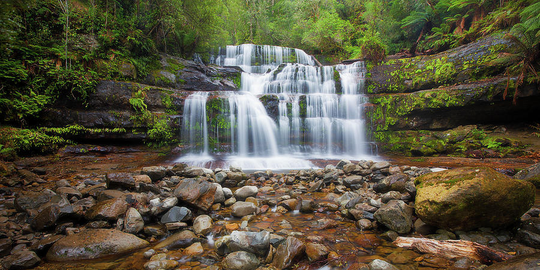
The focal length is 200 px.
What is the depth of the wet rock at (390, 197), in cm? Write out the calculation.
Opposite edges: (380, 200), (402, 194)
Real span ≈ 40.6 cm
Span in pixels = √((402 − 380)² + (200 − 194)²) = 23 px
Depth = focal length × real span ÷ span in pixels = 200 × 40.6 ÷ 23 = 353.0 cm
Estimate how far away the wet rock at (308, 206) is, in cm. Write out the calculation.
Opposite edges: (299, 206), (316, 206)
Real span ≈ 32.7 cm
Span in pixels = 316 − 299 = 17 px
Depth = focal length × real span ÷ span in pixels = 200 × 32.7 ÷ 17 = 384.7 cm
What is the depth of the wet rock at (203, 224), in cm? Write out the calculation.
Opposite edges: (192, 224), (212, 224)
Real span ≈ 30.4 cm
Span in pixels = 212 − 192 = 20 px
Depth = focal length × real span ÷ span in pixels = 200 × 30.4 ÷ 20 = 304.0 cm
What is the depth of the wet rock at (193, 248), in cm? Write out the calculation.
Opposite edges: (184, 254), (202, 246)
Real span ≈ 25.4 cm
Span in pixels = √((202 − 184)² + (254 − 246)²) = 20 px
Depth = focal length × real span ÷ span in pixels = 200 × 25.4 ÷ 20 = 254.0 cm
